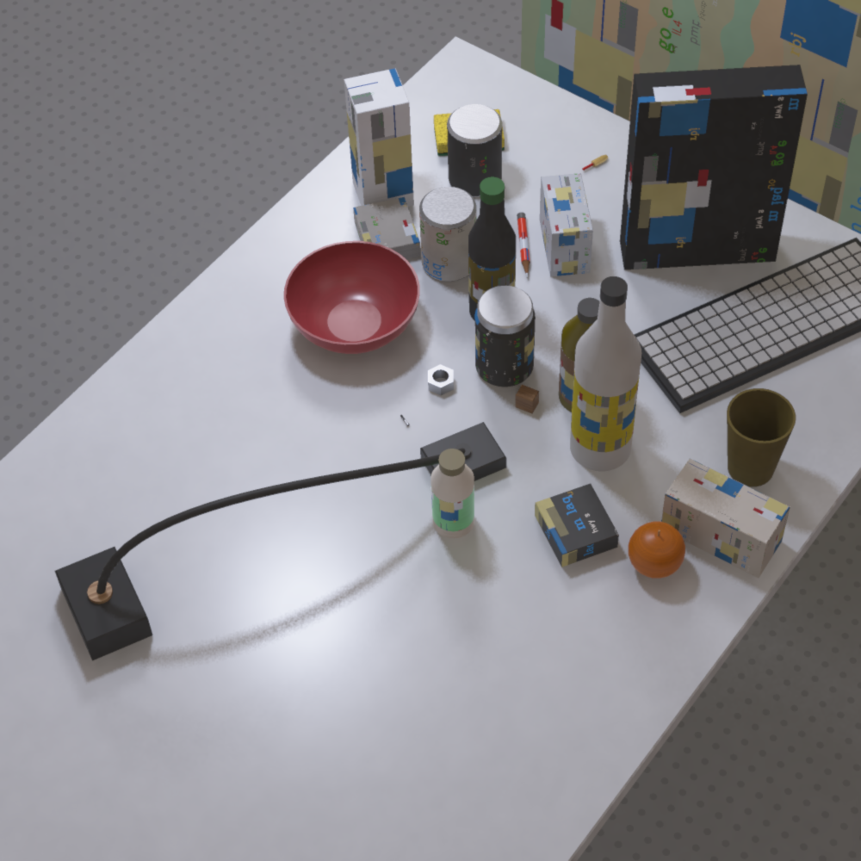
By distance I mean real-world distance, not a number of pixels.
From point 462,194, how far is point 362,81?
197 mm

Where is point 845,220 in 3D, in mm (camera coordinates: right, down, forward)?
(620, -313, 2746)

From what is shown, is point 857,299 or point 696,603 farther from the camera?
point 857,299

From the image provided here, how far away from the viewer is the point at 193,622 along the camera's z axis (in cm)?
213.3

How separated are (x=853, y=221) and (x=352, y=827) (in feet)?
4.190

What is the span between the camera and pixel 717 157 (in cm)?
227.5

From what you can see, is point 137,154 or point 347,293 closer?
point 347,293

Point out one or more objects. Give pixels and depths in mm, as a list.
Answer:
- block (527, 399): 2281 mm
- nut (440, 386): 2308 mm

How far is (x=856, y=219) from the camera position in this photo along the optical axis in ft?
8.952

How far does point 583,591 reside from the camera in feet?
7.036

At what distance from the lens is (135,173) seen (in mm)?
3580

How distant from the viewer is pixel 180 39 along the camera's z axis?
3.806 m

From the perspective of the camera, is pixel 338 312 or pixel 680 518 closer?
pixel 680 518

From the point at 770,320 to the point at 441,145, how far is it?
1.736ft

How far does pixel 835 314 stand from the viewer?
236.1 centimetres

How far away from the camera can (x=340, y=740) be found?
2.039 metres

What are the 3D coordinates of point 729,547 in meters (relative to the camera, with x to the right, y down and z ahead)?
(0.348, 0.136, 2.137)

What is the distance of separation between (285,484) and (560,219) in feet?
1.847
